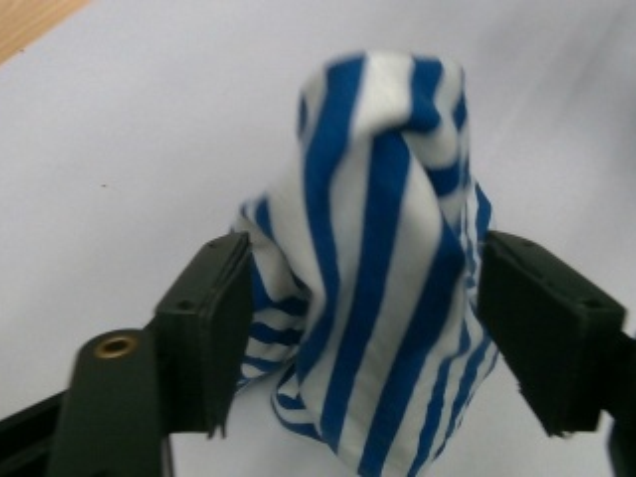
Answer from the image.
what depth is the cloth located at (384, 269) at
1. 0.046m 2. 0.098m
2
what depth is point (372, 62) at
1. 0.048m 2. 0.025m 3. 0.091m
3
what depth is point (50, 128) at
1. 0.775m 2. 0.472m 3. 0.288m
3
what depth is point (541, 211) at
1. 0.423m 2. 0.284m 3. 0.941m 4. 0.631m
2
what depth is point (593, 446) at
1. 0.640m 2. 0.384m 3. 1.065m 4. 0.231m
4
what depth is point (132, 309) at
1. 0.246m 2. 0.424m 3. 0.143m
1
